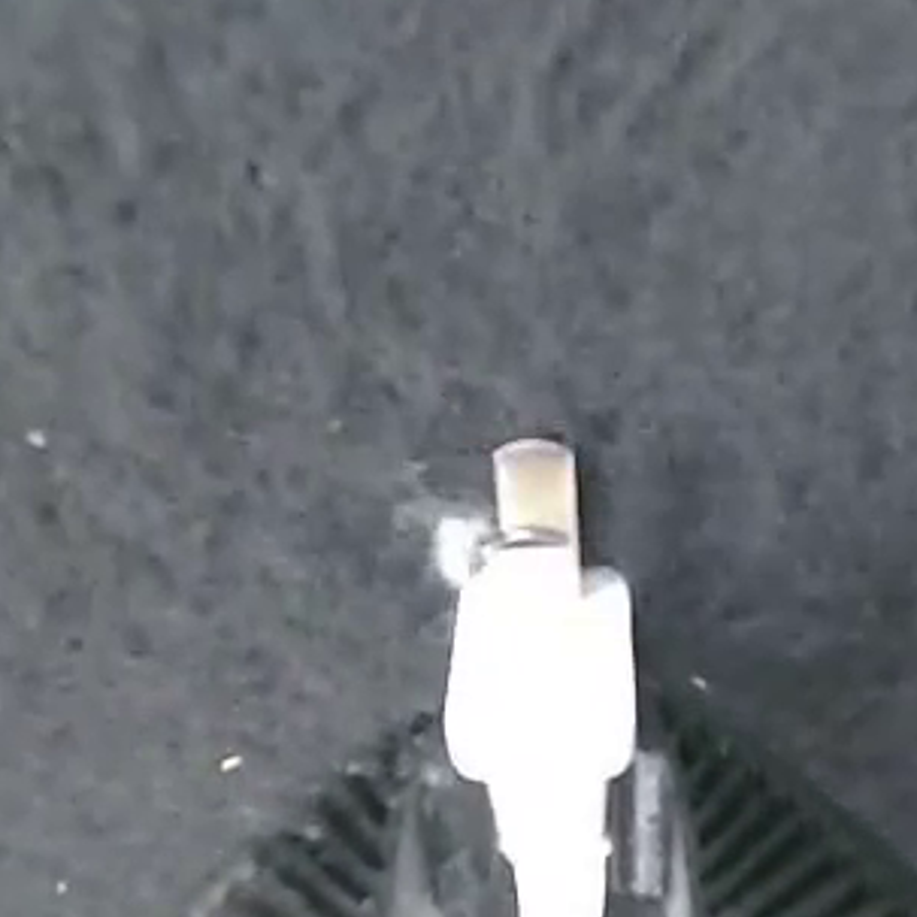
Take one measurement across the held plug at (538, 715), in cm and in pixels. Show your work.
Physical size: about 1.5 cm
Edges: (445, 720), (632, 711)
Size in the image = sqrt((632 - 445)^2 + (720 - 711)^2) = 187 px
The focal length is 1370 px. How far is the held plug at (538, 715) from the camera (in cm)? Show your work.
Depth = focal length * physical size / size in the image = 1370 * 1.5 / 187 = 11.0 cm
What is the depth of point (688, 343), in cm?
10.4
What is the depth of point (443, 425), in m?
0.109
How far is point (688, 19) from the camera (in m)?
0.093
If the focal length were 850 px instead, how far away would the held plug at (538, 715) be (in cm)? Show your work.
Depth = focal length * physical size / size in the image = 850 * 1.5 / 187 = 6.8 cm
